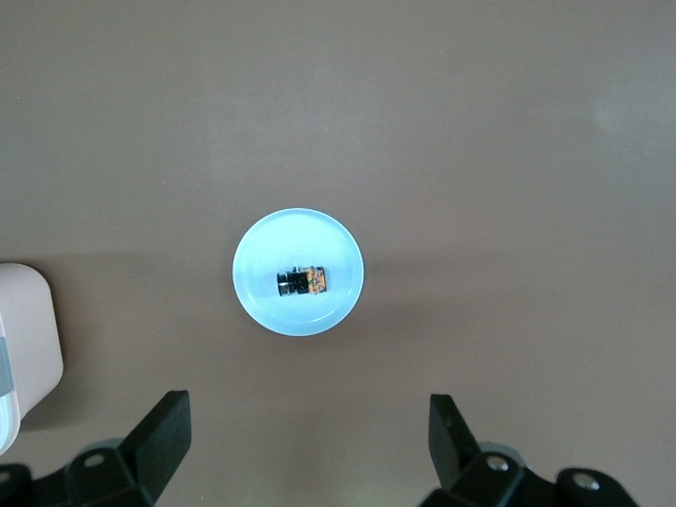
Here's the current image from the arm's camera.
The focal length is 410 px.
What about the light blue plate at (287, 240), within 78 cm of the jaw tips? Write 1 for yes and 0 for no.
1

